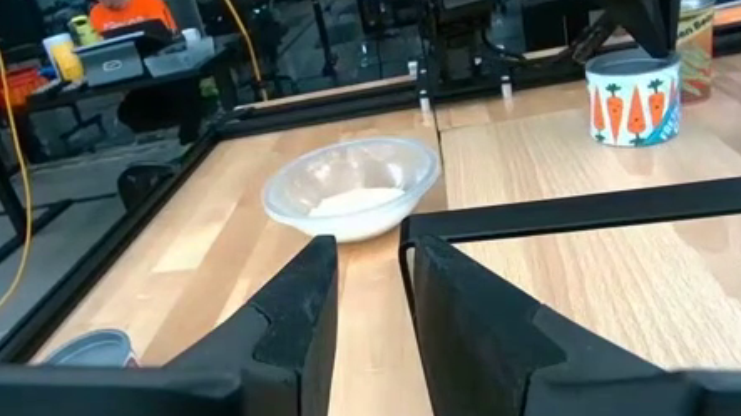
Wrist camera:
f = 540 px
How far to the side of the end effector does the carrot-labelled can lie? In cm, please. No need to be exact. Answer: Right 22 cm.
Robot, how far forward along the gripper's pointing direction is the carrot-labelled can from your fingertips? In cm, please. No need to be exact. Answer: 29 cm.
